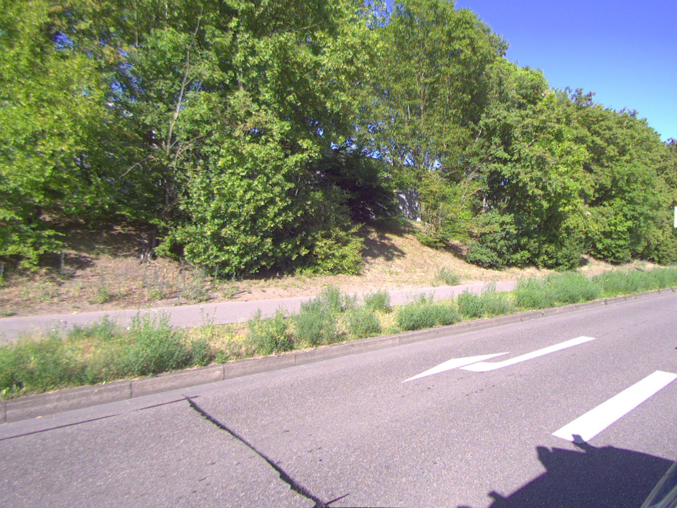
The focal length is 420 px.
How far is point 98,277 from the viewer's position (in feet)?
30.3

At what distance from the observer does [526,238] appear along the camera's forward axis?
18.6 metres

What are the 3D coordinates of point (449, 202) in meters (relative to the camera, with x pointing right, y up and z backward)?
(5.48, 2.46, -20.38)

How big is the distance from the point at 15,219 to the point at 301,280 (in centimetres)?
657

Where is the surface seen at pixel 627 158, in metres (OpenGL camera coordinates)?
(21.62, 6.85, -30.44)

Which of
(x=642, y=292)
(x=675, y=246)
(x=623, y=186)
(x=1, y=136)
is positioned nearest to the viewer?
(x=1, y=136)

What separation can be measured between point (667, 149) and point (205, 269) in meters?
40.4

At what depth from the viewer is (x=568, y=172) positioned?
19516 mm

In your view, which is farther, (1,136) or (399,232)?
(399,232)

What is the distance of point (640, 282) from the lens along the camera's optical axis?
47.7 feet

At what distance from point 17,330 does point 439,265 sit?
13303 millimetres

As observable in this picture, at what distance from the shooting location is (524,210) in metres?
19.5

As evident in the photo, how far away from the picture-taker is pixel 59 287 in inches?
338

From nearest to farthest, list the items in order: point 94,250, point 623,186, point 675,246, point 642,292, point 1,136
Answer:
point 1,136, point 94,250, point 642,292, point 623,186, point 675,246

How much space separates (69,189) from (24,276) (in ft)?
6.20

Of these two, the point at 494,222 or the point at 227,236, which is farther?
the point at 494,222

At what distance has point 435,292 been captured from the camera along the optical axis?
12009 millimetres

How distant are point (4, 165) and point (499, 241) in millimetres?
16242

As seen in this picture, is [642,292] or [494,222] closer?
[642,292]

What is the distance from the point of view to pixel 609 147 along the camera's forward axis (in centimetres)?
2608

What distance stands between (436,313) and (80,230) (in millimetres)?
8951

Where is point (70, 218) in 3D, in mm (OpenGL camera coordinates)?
(-7020, 909, -11331)

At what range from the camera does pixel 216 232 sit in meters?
10.1
